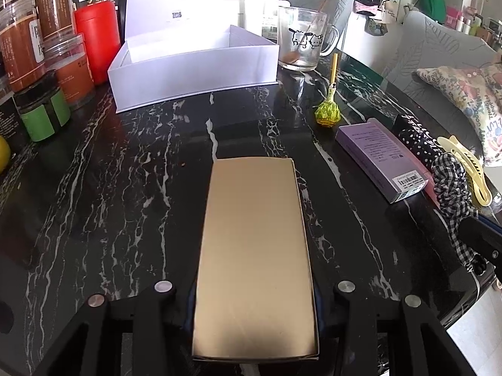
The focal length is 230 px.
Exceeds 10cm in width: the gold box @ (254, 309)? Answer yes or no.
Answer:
No
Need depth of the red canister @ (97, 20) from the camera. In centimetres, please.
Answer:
Approximately 24.3cm.
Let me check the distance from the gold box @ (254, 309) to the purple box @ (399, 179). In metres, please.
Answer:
Straight line: 0.155m.
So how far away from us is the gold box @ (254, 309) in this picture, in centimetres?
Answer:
Estimated at 7.3cm.
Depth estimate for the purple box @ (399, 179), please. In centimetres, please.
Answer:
Somewhere near 16.2cm.
